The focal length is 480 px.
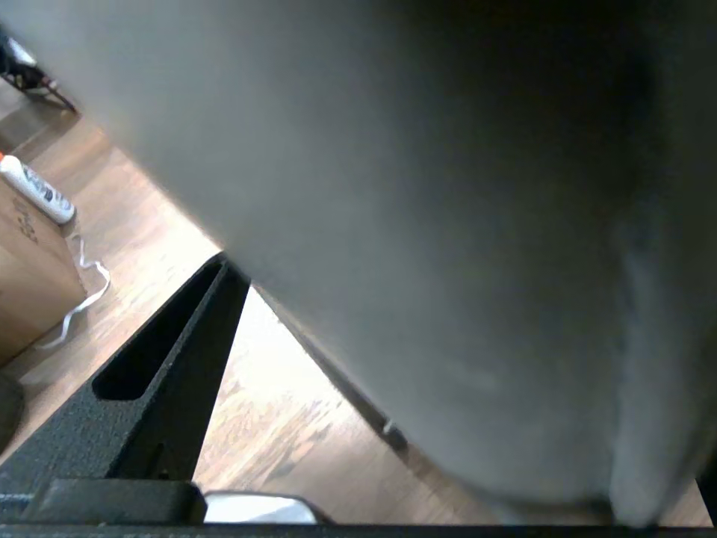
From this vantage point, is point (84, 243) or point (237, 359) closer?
point (237, 359)

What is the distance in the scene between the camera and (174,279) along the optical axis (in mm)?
1330

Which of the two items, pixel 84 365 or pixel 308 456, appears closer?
pixel 308 456

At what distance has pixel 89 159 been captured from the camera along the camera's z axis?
6.865ft

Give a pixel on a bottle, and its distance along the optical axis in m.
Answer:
(30,187), 1.701 m

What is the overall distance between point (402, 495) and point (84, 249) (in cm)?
138.3

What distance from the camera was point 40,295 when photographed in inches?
53.16

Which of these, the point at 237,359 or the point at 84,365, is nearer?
the point at 237,359

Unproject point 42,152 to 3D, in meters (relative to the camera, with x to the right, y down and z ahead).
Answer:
(-1.486, -0.554, 2.396)

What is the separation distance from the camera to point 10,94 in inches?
128.85

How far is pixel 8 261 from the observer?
1265 mm

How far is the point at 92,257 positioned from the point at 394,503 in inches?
51.29

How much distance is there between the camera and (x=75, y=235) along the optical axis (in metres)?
1.724

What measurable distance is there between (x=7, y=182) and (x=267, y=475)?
1.452 m

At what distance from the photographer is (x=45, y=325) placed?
1393mm

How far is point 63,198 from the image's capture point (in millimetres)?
1829

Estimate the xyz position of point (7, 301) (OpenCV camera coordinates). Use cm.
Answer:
(-89.7, 8.4, 130.6)

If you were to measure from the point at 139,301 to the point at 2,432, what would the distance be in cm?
40.6
